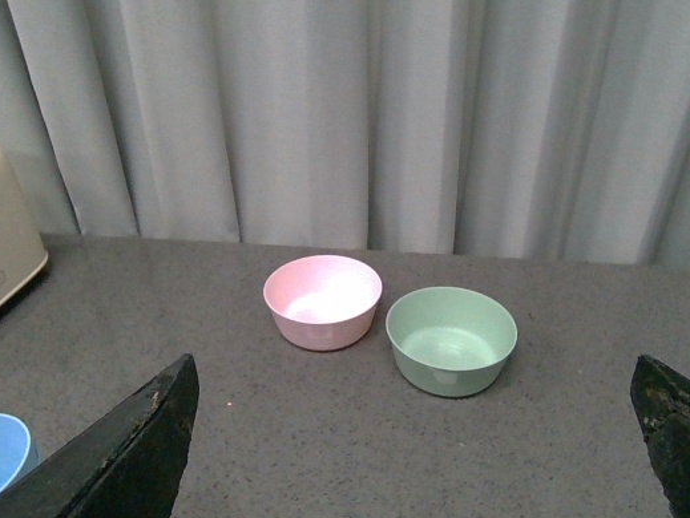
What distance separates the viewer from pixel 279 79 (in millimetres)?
581

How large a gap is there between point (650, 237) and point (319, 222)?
0.413m

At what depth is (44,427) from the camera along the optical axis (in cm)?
45.4

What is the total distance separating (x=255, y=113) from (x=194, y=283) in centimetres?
21.2

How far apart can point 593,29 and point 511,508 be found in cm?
48.3

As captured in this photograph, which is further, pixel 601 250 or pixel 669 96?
pixel 601 250

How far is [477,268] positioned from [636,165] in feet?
0.717

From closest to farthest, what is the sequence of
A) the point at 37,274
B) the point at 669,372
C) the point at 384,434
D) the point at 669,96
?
the point at 669,372 → the point at 384,434 → the point at 669,96 → the point at 37,274

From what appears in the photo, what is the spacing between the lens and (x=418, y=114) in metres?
0.592

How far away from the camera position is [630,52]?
55.8 centimetres

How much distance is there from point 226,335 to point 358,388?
15.4 cm

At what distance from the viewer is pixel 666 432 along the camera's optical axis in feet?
0.289

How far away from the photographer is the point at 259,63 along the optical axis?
22.85 inches

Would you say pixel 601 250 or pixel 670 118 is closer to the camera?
pixel 670 118

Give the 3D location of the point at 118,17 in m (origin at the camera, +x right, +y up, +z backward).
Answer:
(-0.248, 0.265, -0.580)

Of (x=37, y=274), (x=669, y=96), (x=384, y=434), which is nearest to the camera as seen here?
(x=384, y=434)

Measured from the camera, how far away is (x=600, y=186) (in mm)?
641

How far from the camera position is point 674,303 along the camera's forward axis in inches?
22.68

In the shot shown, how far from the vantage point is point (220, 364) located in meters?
0.510

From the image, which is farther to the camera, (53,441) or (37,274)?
(37,274)

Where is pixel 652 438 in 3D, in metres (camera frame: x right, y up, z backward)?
(0.055, -0.032, -0.092)

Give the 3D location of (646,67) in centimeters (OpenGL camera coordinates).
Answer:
(32.5, 20.7, -55.3)

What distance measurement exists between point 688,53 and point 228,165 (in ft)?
1.716
